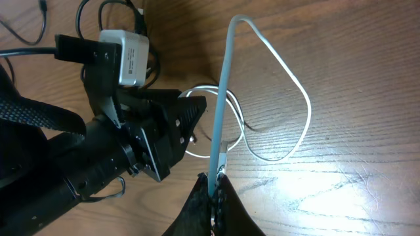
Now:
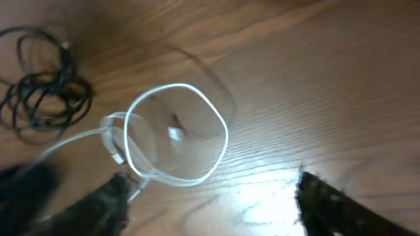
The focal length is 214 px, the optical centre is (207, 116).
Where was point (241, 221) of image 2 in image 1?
[297, 208]
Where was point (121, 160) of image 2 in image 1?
hidden
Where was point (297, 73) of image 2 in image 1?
[401, 52]
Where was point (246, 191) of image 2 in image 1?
[308, 179]
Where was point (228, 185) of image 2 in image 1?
[289, 170]
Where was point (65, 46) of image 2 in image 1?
[141, 12]
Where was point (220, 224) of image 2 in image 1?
[273, 206]
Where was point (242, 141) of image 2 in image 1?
[313, 125]
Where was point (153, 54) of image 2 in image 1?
[226, 23]
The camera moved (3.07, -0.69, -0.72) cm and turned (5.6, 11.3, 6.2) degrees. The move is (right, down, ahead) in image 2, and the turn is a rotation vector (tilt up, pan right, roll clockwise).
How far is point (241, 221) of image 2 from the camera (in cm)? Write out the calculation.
Match in image 1: (297, 208)
Lens distortion: small
Corrected for the turn = (297, 208) rotated by (-5.6, -11.3, -6.2) degrees = (264, 219)
Shift in x = 264 − 241 = 23 px
Pixels from centre = 264 − 207 = 57 px
Depth = (focal length × move right − pixels from centre × move ahead) / shift = (214 × 3.07 − 57 × (-0.72)) / 23 = (656.98 − (-41.04)) / 23 = 698.02 / 23 = 30.3 cm
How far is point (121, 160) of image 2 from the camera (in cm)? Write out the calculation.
Match in image 1: hidden, so can't triangulate
Estimated depth ≈ 33.0 cm
